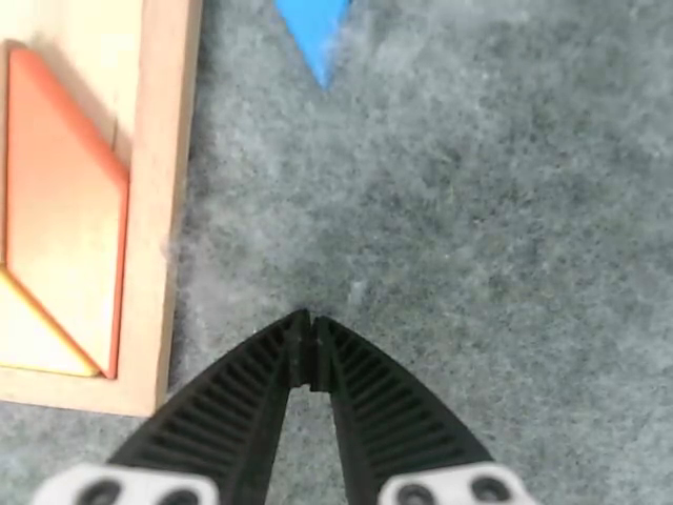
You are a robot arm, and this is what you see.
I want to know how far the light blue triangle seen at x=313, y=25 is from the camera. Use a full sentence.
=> The picture puts the light blue triangle seen at x=313, y=25 at a depth of 102 millimetres.
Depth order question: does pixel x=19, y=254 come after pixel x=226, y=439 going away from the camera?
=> Yes.
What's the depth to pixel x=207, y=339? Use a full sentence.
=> The scene depth at pixel x=207, y=339 is 124 millimetres.
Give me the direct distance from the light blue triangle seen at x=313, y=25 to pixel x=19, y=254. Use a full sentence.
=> Measured in 3D, the distance from the light blue triangle seen at x=313, y=25 to pixel x=19, y=254 is 83 millimetres.
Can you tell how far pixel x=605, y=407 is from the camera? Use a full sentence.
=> In this image, the depth of pixel x=605, y=407 is roughly 135 millimetres.
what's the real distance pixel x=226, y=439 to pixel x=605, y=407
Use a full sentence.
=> The Euclidean distance from pixel x=226, y=439 to pixel x=605, y=407 measures 108 millimetres.
